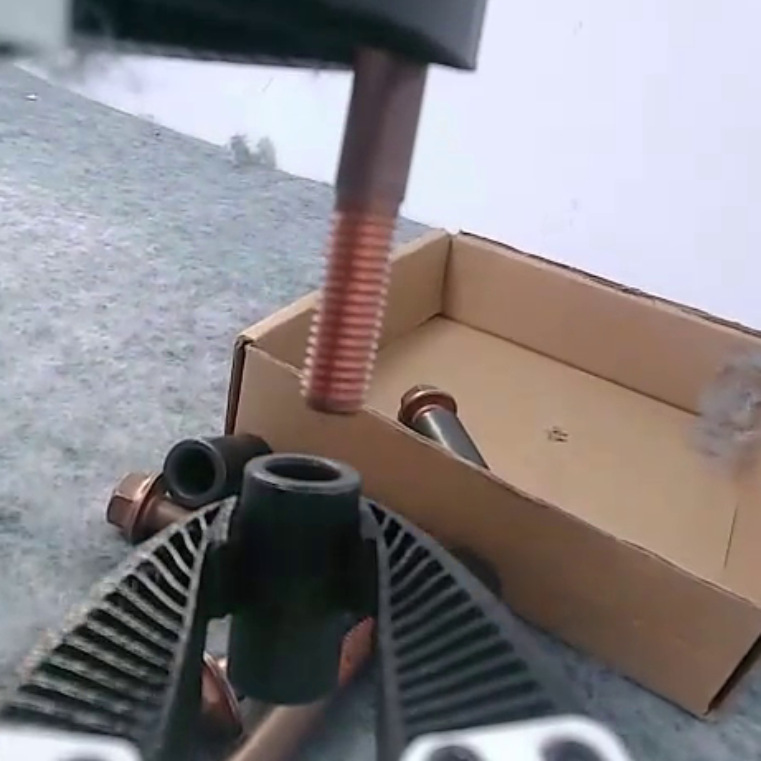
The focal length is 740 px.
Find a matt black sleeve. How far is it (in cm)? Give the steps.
Position in the image: (294, 588)
Opposite edges: (268, 700), (325, 459)
Size in pixels = sqrt((325 - 268)^2 + (700 - 459)^2) = 248 px
Actual size ≈ 3.9 cm
Distance from the camera = focal length * actual size / size in pixels = 740 * 3.9 / 248 = 11.6 cm
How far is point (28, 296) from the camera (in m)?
0.297
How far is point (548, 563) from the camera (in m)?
0.187
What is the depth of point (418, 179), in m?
0.460
